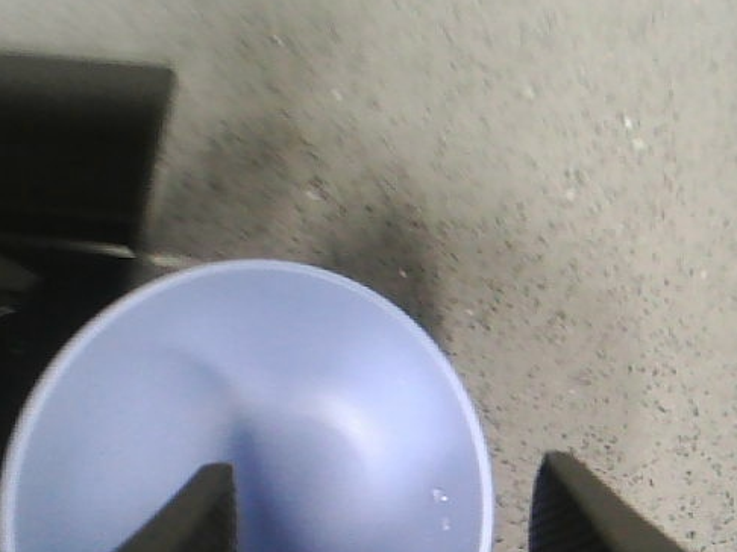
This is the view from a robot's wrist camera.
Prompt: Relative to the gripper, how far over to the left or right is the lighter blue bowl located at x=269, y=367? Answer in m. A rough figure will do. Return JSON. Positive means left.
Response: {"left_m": 0.04}

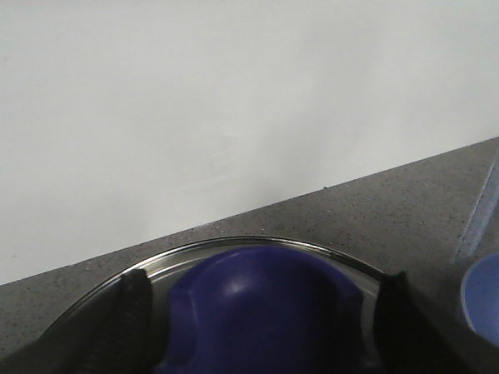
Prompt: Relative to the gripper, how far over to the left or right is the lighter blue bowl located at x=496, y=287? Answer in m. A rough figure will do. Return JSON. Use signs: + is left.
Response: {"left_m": -0.19}

